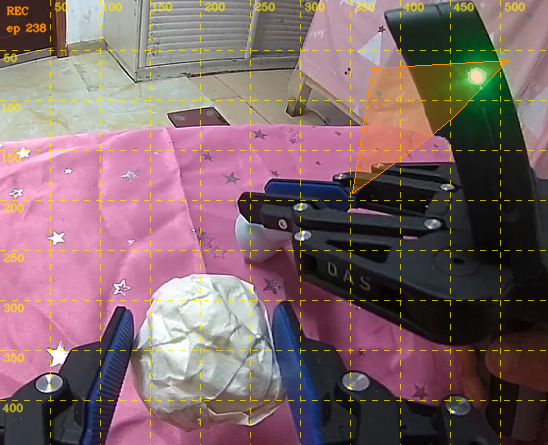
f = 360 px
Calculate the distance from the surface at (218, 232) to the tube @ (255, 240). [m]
0.033
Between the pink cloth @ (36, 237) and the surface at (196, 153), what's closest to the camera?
pink cloth @ (36, 237)
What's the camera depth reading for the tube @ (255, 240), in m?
0.214
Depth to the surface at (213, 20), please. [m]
1.829
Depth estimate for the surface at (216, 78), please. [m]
2.056
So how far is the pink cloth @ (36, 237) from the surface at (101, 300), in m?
0.065
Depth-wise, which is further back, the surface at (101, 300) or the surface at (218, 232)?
surface at (218, 232)
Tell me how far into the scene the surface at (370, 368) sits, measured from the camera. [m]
0.196
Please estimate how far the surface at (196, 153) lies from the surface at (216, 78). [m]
1.973
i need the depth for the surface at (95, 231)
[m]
0.206
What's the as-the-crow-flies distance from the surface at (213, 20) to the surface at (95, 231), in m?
2.013
